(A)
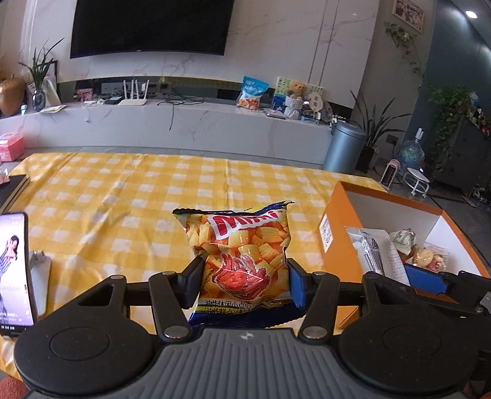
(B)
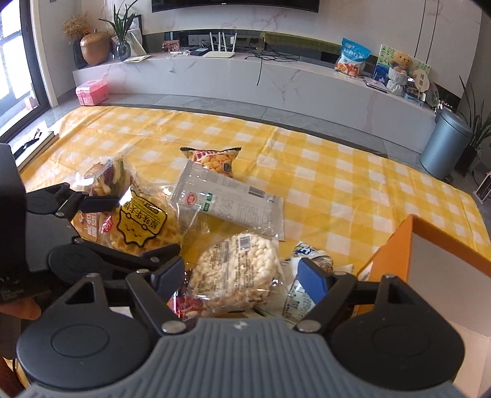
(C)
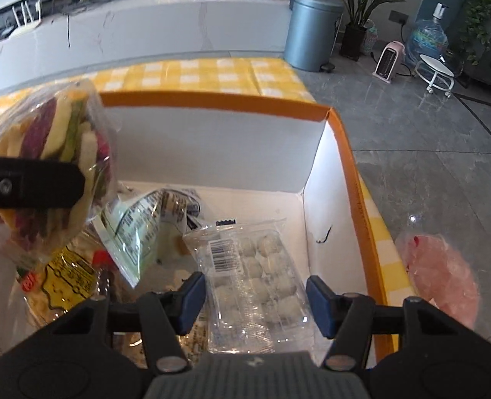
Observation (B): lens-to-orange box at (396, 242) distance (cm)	15
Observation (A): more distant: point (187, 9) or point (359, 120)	point (359, 120)
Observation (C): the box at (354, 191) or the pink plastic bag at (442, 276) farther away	pink plastic bag
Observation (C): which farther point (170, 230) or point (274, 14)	point (274, 14)
